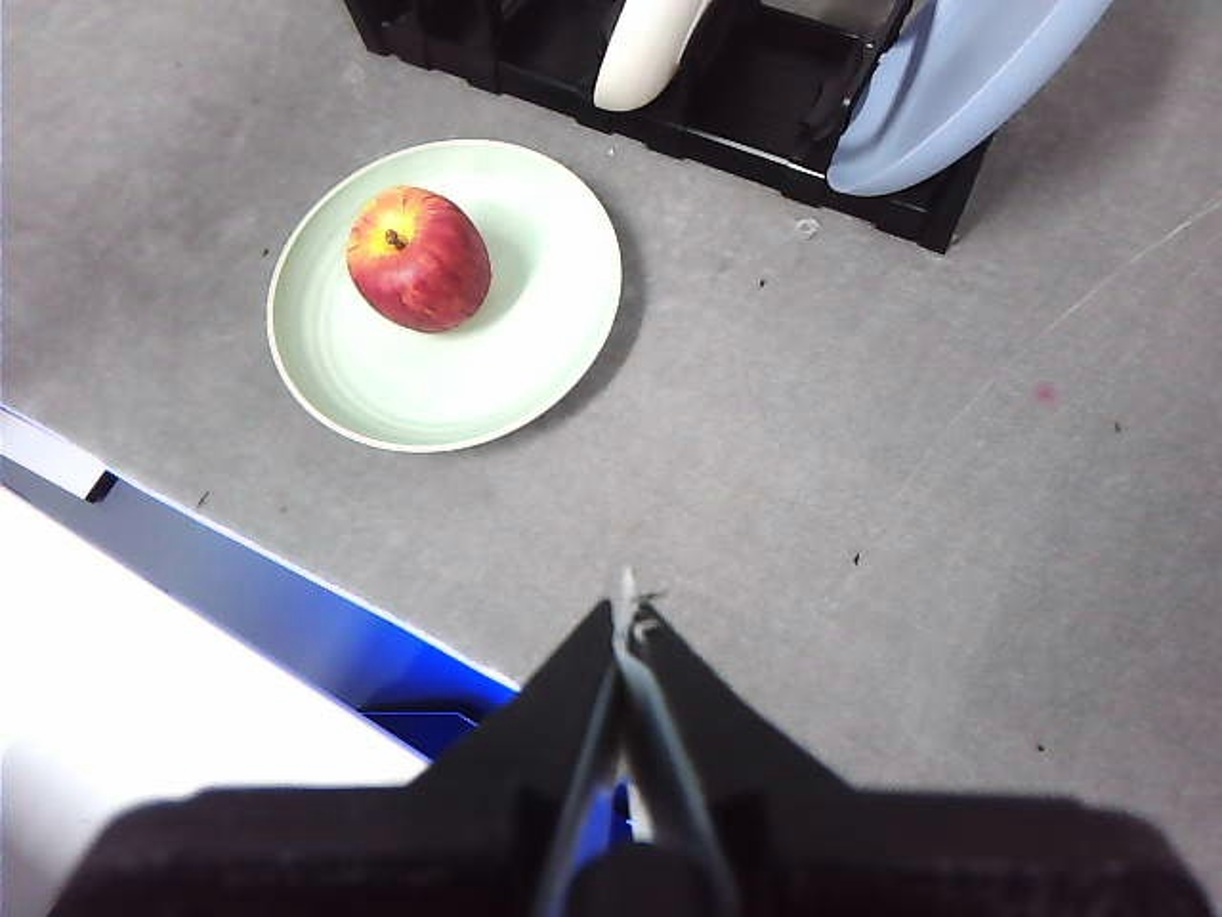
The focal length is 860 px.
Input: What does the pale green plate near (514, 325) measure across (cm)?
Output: 20.3 cm
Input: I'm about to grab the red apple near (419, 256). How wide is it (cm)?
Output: 7.7 cm
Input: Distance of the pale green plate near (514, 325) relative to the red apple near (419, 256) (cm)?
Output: 7.5 cm
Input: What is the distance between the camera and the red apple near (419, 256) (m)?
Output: 0.434 m
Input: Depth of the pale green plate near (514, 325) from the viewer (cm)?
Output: 49.1 cm
